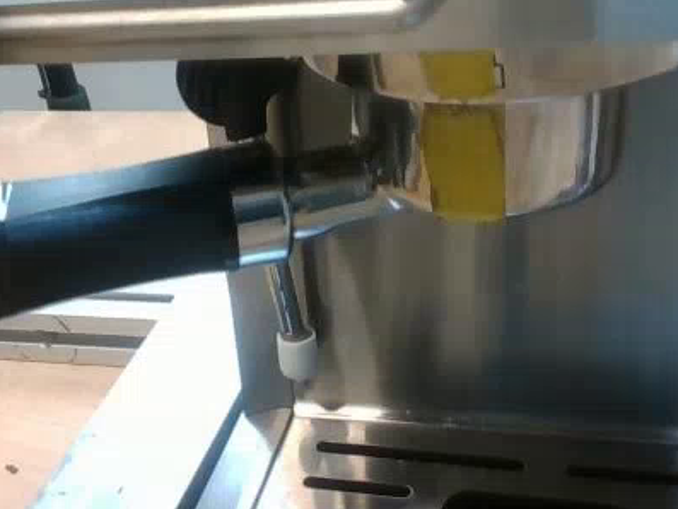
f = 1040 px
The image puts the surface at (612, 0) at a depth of 14.9 cm.
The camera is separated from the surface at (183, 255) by 21.8 cm.
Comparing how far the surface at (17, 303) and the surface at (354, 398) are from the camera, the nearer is the surface at (17, 303).
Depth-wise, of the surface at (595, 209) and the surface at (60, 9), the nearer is the surface at (60, 9).
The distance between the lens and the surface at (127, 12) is 16.9 cm.
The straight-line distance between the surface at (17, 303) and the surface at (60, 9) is 6.4 cm.
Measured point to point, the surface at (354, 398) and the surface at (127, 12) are 20.5 cm apart.
